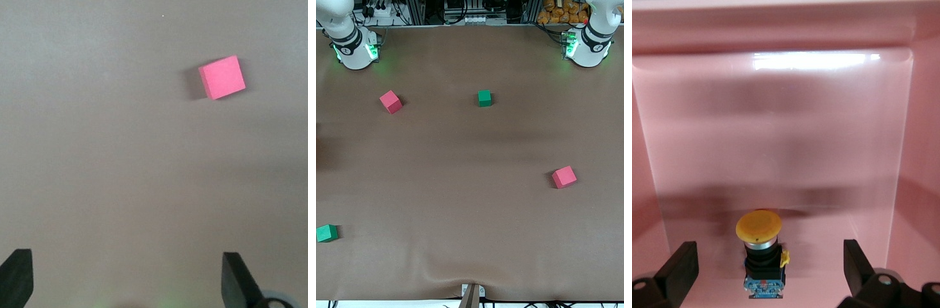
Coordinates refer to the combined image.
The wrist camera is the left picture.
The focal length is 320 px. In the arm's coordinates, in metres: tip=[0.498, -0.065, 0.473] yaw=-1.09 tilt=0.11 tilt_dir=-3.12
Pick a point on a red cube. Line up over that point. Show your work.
Red cube: pixel (222, 76)
Spot straight below the gripper: (154, 134)
Error right in the picture ≈ 0.120 m
Error up in the picture ≈ 0.107 m
Picture right, in the arm's axes = (cos(yaw), sin(yaw)) = (cos(-1.09), sin(-1.09)) = (0.462, -0.887)
Picture up, in the arm's axes = (-sin(yaw), cos(yaw)) = (0.887, 0.462)
Move = error right × picture right + error up × picture up = 0.120 × (0.462, -0.887) + 0.107 × (0.887, 0.462) = (0.150, -0.057) m
Goal = tip + move = (0.498, -0.065) + (0.150, -0.057) = (0.648, -0.122) m
Distance to move = √(0.150² + (-0.057)²) = 0.160 m
Already lined up (within 0.02 m)? 0.160 ≥ 0.02, so no
